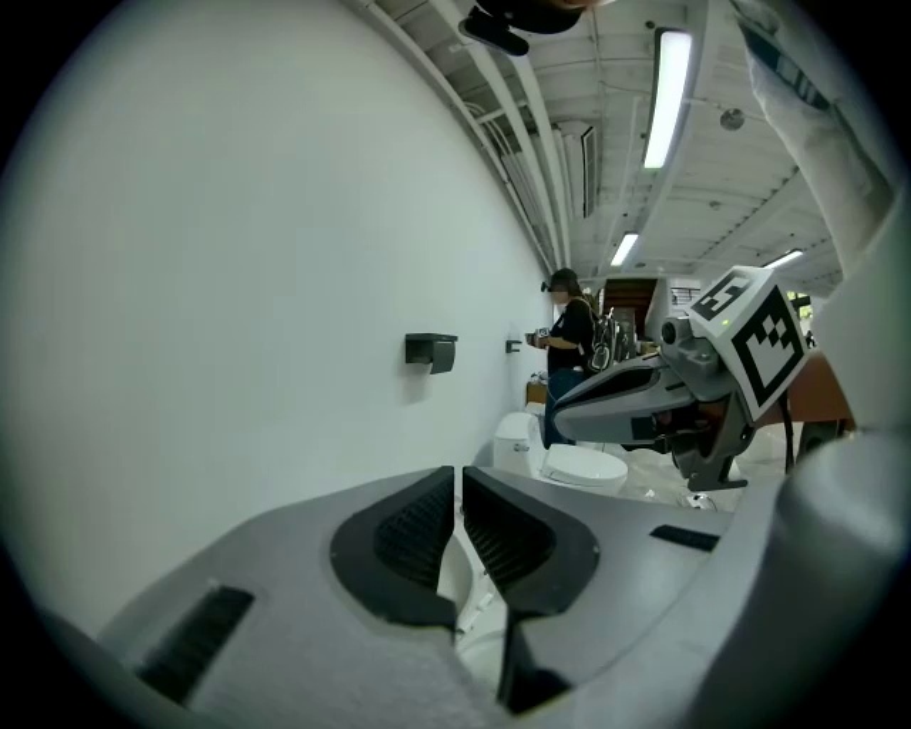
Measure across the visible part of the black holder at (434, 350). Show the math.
Real size ≈ 12.5 cm
Edges: (432, 333), (432, 373)
Apparent size = 373 − 333 = 40 px
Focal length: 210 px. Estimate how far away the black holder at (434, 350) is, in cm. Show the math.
Distance from the camera = focal length × real size / apparent size = 210 × 12.5 / 40 = 65.6 cm
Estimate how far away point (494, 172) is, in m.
1.464
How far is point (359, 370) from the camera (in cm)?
54.9
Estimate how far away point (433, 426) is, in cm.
85.1
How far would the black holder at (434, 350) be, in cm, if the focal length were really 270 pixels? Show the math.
Distance from the camera = focal length × real size / apparent size = 270 × 12.5 / 40 = 84.4 cm
